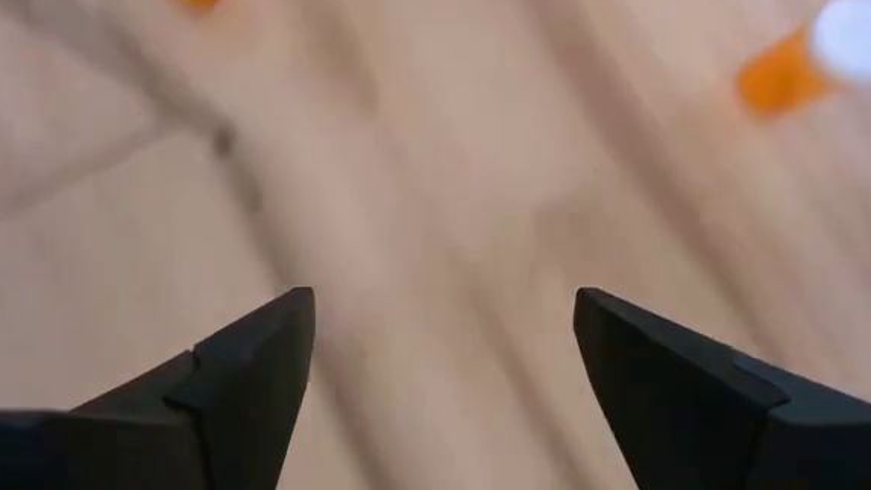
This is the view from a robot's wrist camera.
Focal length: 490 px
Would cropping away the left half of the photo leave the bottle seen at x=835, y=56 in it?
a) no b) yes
b)
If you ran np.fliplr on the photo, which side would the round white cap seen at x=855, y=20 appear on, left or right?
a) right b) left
b)
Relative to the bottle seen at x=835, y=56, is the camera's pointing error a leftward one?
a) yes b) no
a)
